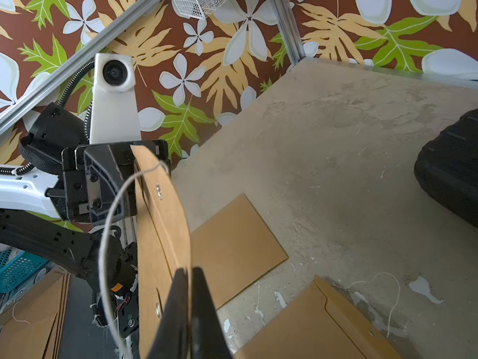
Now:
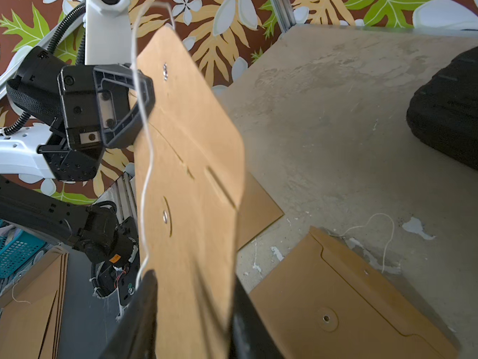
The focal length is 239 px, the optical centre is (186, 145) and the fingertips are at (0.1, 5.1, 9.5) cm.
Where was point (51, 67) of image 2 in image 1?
[63, 123]
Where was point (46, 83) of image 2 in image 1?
[57, 138]
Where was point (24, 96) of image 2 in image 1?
[35, 155]
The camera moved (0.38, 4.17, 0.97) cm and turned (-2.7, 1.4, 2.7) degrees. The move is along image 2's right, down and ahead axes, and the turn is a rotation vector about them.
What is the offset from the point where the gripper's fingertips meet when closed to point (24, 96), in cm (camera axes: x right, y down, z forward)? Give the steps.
Match in image 1: (35, 155)
Lens distortion: small, but non-square pixels can throw off triangulation
Depth ~ 26.2 cm
Right of the camera ~ -17.8 cm
Down from the camera ~ -5.0 cm
Offset = (right, down, depth) - fingertips = (-17.8, -5.0, 26.2) - (0.1, 5.1, 9.5) = (-17.9, -10.1, 16.7) cm
Between the fingers? no
